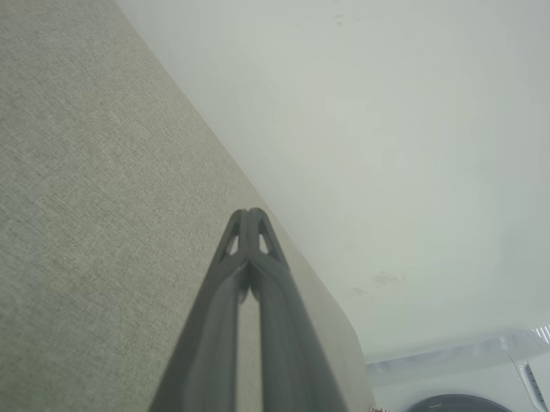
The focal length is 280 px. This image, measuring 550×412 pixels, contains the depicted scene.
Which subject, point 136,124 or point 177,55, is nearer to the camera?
point 136,124

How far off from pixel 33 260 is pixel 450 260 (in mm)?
944

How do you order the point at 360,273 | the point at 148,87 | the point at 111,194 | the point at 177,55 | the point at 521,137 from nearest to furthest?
the point at 111,194 < the point at 148,87 < the point at 177,55 < the point at 521,137 < the point at 360,273

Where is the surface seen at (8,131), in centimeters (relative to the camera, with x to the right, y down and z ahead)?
(-15.3, -4.3, 14.8)

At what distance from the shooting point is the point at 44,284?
140 mm

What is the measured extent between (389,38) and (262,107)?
0.271 metres

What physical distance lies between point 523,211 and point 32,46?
3.226ft

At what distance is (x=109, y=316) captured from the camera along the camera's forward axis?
162 mm

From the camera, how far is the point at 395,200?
2.349ft

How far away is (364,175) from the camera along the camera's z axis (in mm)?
678

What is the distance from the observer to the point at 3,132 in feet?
0.477

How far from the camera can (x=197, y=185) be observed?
0.302 m

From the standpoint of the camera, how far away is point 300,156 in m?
0.655

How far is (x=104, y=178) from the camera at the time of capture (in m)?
0.195

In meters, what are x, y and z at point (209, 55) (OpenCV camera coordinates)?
(-0.129, -0.299, 0.539)

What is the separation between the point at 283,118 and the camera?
605 millimetres

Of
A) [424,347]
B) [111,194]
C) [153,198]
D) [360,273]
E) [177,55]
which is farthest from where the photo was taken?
[424,347]

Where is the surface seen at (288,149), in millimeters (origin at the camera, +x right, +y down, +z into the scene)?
(32, -132, 646)

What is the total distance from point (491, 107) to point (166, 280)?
0.696 metres

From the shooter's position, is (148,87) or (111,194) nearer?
(111,194)

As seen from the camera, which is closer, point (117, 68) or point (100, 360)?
point (100, 360)

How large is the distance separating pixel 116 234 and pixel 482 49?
67.7cm

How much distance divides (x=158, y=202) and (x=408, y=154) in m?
0.585
